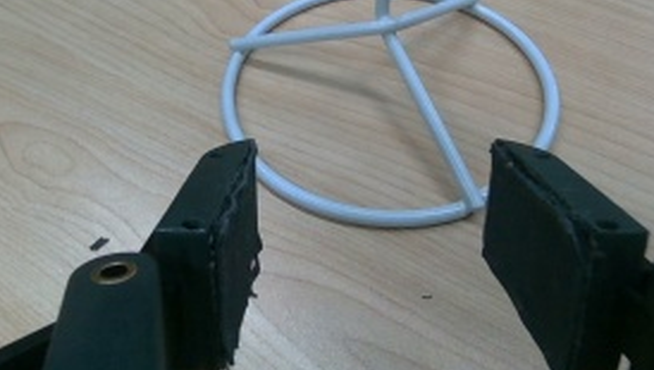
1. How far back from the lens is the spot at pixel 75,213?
7.2 inches
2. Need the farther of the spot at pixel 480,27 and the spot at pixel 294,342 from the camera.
The spot at pixel 480,27
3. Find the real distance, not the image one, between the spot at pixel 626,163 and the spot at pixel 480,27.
3.5 inches
